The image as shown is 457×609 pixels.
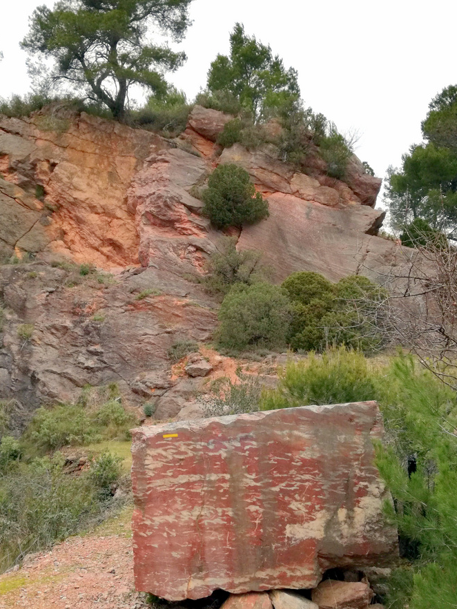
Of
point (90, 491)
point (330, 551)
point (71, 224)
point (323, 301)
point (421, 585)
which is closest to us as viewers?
point (421, 585)

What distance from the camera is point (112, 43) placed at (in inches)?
931

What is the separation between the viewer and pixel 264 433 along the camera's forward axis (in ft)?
18.2

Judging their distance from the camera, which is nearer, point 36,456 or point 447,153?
point 36,456

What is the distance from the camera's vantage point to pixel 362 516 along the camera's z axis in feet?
17.9

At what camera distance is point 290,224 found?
72.4 feet

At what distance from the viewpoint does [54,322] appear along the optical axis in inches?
680

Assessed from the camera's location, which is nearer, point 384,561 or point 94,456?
point 384,561

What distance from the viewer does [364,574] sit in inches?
226

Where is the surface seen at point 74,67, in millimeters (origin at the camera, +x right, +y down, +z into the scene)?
(-5502, -8455, 23680)

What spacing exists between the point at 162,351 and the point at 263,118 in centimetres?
1184

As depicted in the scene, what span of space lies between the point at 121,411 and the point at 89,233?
8994mm

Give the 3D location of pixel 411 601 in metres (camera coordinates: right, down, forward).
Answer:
(1.34, 2.18, 4.94)

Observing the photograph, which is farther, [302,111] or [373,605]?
[302,111]

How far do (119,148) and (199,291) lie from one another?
7160 mm

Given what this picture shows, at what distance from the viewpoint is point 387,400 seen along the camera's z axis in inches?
288

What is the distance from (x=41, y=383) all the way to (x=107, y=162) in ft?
32.6

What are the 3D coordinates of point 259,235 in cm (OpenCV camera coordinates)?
(100, -223, 2146)

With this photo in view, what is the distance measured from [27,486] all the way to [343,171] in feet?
59.1

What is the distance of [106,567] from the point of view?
672 cm

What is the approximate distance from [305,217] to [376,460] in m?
17.8

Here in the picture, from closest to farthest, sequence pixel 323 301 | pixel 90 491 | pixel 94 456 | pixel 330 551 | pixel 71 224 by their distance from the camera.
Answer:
pixel 330 551 → pixel 90 491 → pixel 94 456 → pixel 323 301 → pixel 71 224

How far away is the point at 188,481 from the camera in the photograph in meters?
5.52
